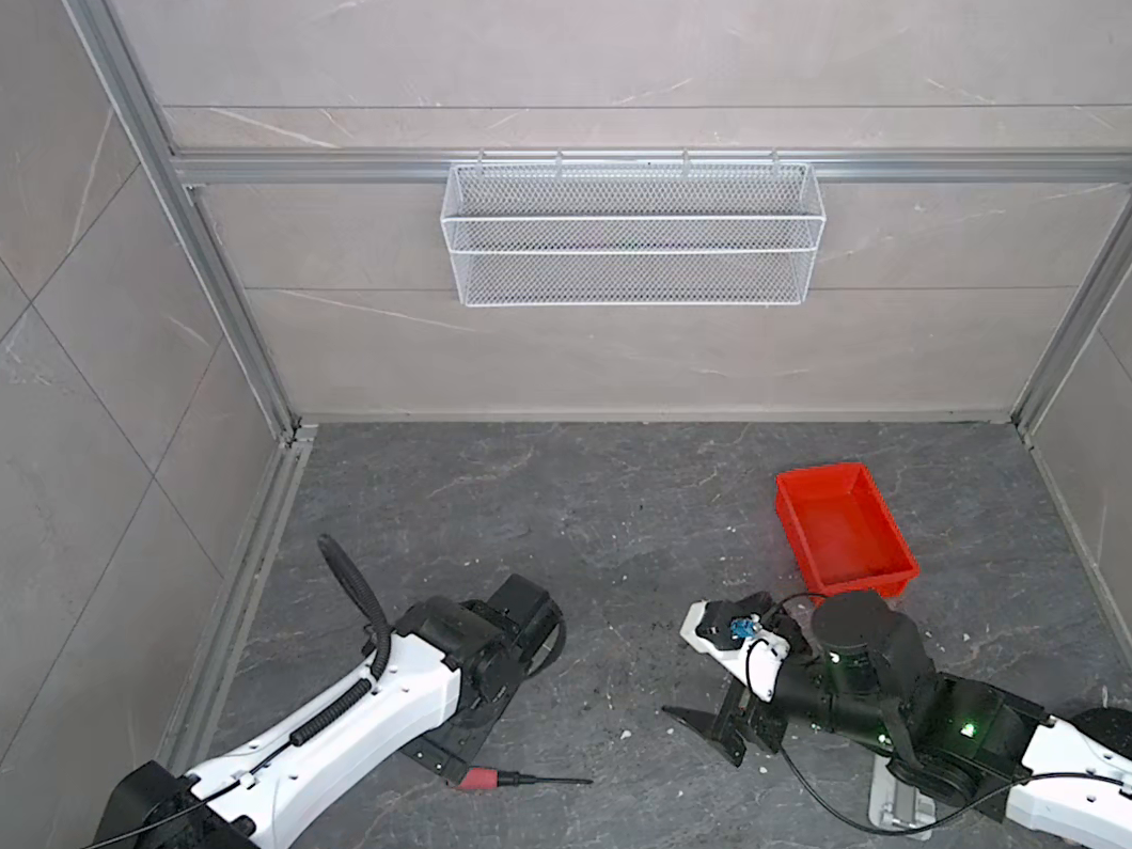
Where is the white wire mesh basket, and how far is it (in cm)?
(727, 236), 91.3 cm
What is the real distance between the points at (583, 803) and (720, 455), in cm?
55.3
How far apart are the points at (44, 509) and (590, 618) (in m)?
0.599
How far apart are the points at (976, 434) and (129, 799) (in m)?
1.183
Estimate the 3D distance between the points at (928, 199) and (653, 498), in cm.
53.6
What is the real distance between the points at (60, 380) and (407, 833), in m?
0.586
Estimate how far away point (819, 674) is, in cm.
61.9
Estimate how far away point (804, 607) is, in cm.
101.8
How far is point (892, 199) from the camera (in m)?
0.990
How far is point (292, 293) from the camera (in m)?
1.091
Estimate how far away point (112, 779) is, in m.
0.433
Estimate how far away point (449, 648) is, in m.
0.575
